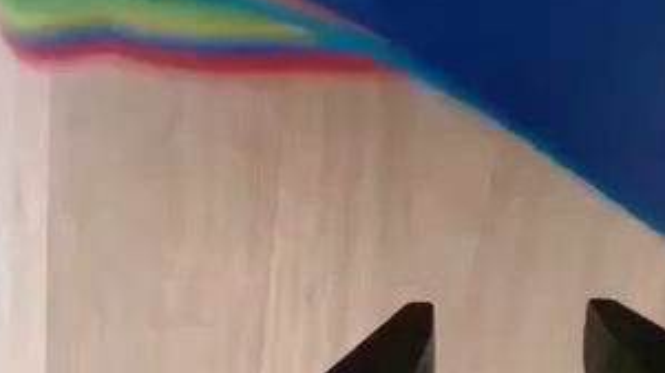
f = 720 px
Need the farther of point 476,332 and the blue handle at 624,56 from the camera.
Point 476,332.

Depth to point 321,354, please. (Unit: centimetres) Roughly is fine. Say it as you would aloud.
Seventeen centimetres.

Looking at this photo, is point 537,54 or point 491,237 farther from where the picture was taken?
Point 491,237.

